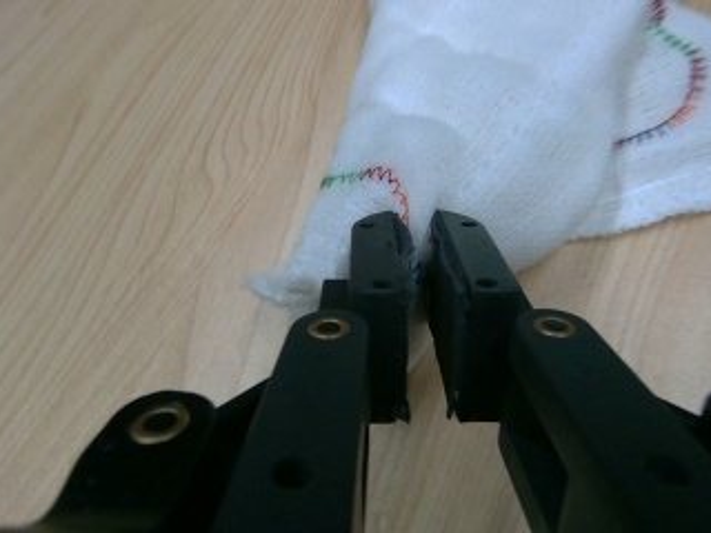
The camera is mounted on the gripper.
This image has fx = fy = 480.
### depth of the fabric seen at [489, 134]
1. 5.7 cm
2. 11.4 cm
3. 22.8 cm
2.

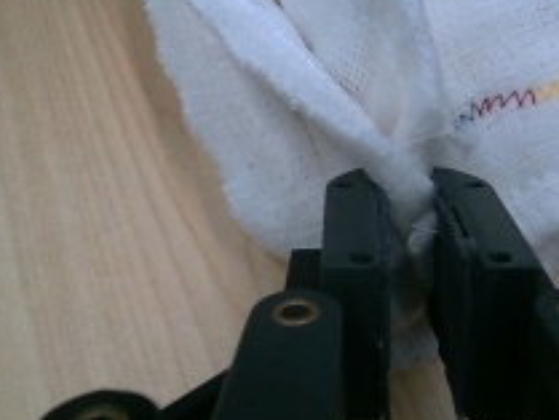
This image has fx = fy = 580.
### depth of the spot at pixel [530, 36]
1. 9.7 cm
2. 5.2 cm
1.

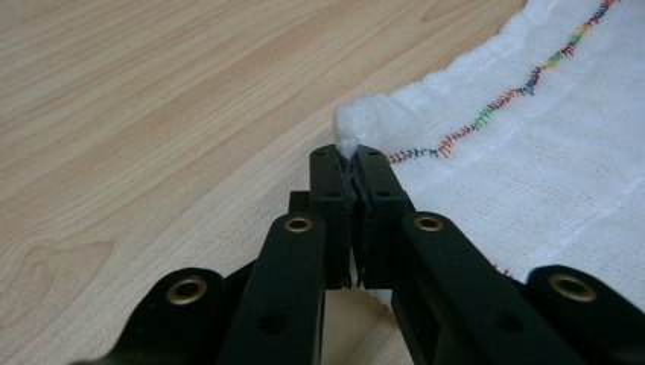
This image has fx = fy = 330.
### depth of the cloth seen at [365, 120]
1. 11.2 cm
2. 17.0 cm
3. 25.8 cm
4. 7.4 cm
1.

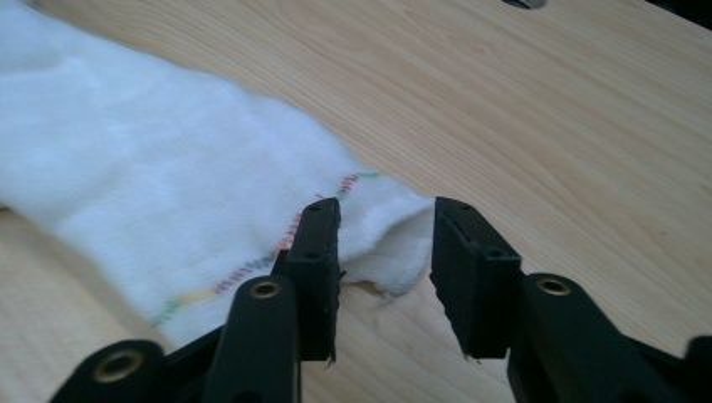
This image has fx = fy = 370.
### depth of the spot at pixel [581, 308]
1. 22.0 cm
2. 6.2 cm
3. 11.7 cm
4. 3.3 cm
2.

